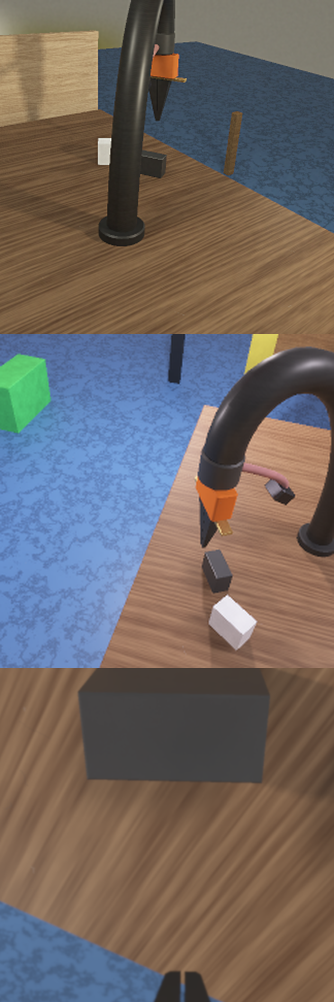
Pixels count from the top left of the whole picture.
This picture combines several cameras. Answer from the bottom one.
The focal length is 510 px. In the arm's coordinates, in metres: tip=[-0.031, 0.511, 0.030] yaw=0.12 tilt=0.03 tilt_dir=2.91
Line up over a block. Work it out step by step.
Block: pixel (175, 722)
Where the gripper would land: (193, 793)
Offset right in the picture ≈ -0.007 m
Offset up in the picture ≈ 0.052 m
Picture right, in the arm's axes = (cos(yaw), sin(yaw)) = (cos(0.12), sin(0.12)) = (0.993, 0.120)
Picture up, in the arm's axes = (-sin(yaw), cos(yaw)) = (-0.120, 0.993)
Move = offset right × picture right + offset up × picture up = -0.007 × (0.993, 0.120) + 0.052 × (-0.120, 0.993) = (-0.013, 0.051) m
Target = tip + move = (-0.031, 0.511) + (-0.013, 0.051) = (-0.044, 0.562) m
Length of the move = √((-0.013)² + 0.051²) = 0.053 m
Already lined up (within 0.02 m)? 0.053 ≥ 0.02, so no
